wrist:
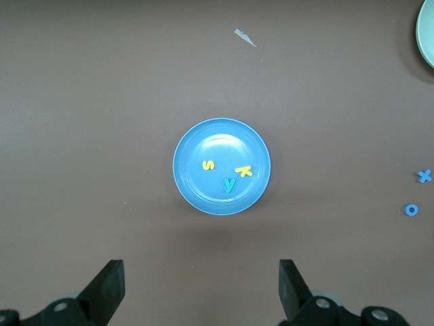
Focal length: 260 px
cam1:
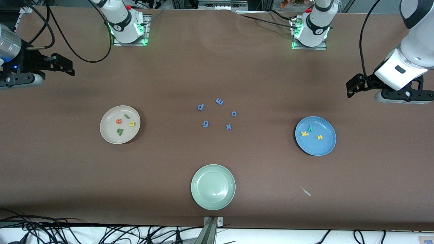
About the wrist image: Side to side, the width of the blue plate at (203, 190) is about 19.8 centimetres.
